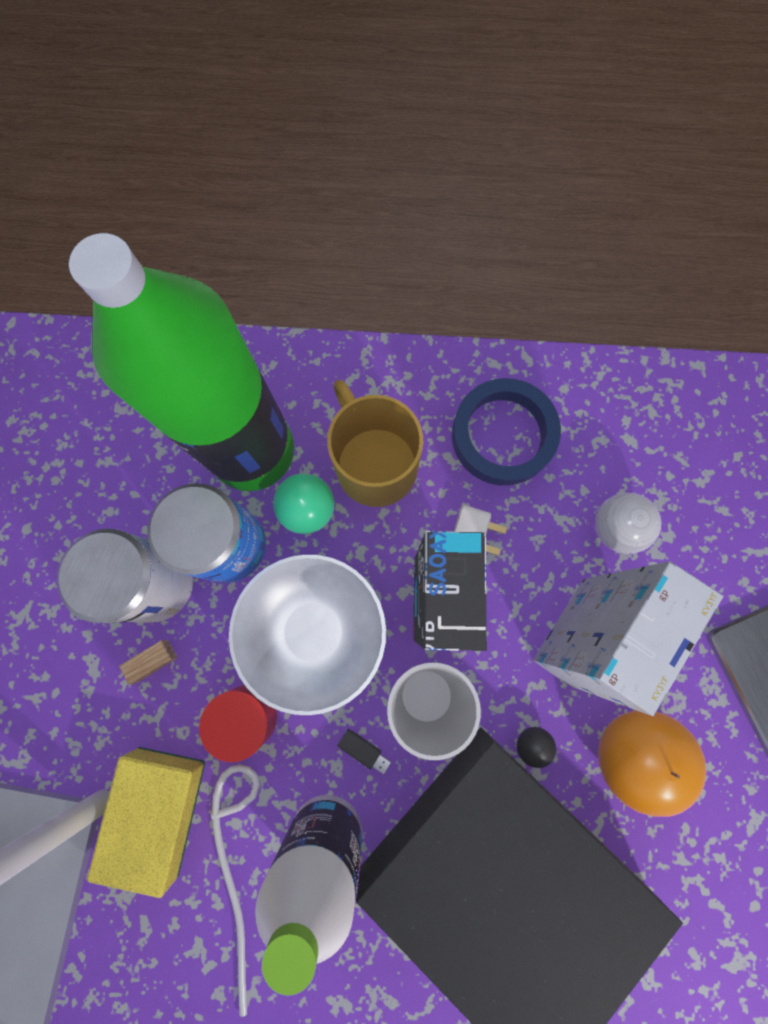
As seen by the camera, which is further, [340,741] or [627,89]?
[627,89]

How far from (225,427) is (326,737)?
30.1cm

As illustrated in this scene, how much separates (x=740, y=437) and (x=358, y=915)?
578 mm

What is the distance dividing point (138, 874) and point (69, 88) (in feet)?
6.667

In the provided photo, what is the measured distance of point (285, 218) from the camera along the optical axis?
1.570m

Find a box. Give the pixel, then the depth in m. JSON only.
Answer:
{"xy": [629, 633], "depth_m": 0.377}

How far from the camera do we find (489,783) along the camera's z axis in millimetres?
462

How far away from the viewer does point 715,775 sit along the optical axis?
0.525m

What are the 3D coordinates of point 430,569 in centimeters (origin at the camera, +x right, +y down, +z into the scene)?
(3.1, 3.8, 38.6)

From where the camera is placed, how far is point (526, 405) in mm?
583

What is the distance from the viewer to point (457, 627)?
379 mm

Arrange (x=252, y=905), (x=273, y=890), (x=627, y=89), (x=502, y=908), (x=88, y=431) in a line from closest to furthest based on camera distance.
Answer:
(x=273, y=890), (x=502, y=908), (x=252, y=905), (x=88, y=431), (x=627, y=89)

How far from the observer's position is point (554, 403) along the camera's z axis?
0.591 metres

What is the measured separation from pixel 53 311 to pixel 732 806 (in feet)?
5.717

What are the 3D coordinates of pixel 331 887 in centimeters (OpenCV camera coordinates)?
(-3.4, 24.2, 37.3)

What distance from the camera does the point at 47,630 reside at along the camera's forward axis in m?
0.553

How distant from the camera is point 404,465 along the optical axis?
0.576 meters

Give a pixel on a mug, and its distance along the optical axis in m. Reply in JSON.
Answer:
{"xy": [374, 447], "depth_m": 0.579}

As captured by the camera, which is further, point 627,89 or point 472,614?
point 627,89
